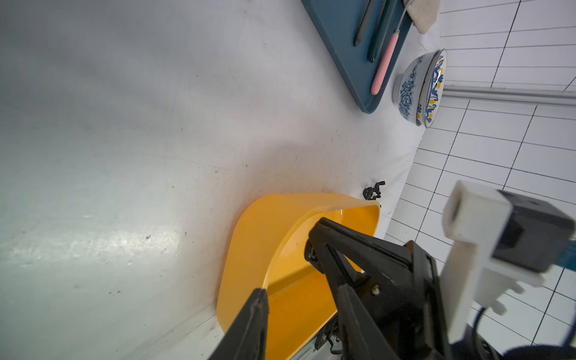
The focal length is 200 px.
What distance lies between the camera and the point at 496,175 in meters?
0.616

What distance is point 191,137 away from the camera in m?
0.139

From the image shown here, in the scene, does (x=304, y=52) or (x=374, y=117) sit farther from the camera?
(x=374, y=117)

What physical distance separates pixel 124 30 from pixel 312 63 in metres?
0.154

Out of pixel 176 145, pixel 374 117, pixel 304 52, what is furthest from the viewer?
pixel 374 117

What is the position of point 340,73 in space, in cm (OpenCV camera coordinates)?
(5.5, -11.8, 24.0)

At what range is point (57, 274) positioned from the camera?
0.109 metres

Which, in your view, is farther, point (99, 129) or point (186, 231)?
point (186, 231)

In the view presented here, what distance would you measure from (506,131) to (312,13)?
2.515 feet

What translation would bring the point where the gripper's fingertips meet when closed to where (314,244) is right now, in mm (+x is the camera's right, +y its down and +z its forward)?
(19, 9, 103)

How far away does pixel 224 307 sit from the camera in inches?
7.23

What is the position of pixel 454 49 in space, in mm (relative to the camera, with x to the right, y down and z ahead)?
(436, -331, 549)

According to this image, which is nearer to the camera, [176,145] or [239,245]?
[176,145]

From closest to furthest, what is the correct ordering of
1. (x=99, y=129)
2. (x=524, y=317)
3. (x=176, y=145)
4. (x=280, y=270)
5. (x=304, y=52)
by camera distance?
(x=99, y=129) → (x=176, y=145) → (x=304, y=52) → (x=280, y=270) → (x=524, y=317)

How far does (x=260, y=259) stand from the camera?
15.6cm

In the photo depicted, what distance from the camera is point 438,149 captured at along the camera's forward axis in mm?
710

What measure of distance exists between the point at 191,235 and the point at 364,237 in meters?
0.147

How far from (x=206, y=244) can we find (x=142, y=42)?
0.460 ft

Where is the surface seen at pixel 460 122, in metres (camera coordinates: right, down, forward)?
(0.563, -0.180, 0.682)

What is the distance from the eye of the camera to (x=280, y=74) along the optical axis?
0.180 m

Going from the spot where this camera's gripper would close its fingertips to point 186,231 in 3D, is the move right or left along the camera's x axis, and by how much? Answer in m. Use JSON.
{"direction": "left", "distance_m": 0.085}

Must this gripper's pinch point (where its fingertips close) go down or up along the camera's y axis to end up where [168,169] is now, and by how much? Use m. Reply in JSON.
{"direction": "up", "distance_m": 0.056}

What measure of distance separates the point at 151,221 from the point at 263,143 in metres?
0.105

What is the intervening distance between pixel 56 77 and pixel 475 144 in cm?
89.6

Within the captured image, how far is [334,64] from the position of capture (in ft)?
0.764

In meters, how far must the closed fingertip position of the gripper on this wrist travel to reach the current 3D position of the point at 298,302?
0.219

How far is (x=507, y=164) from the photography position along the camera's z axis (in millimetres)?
604
